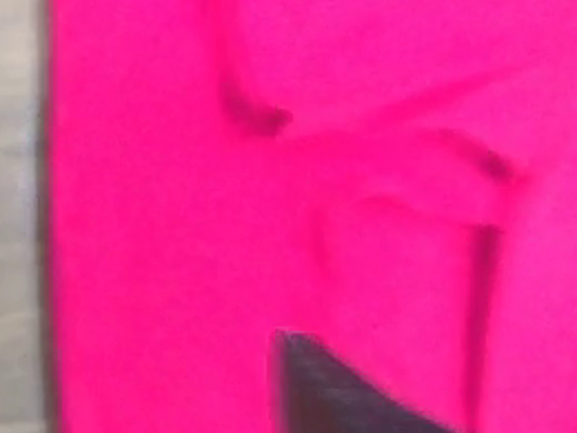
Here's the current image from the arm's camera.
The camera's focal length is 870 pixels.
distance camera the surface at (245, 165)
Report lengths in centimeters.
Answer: 30.5 cm
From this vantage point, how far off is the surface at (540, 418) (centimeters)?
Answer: 36.4 cm
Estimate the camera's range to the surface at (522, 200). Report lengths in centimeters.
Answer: 35.6 cm
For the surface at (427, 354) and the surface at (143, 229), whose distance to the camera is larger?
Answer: the surface at (427, 354)
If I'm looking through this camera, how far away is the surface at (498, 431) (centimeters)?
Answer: 35.5 cm
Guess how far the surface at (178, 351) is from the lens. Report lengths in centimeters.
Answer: 29.3 cm
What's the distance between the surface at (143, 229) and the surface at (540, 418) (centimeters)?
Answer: 18.3 cm
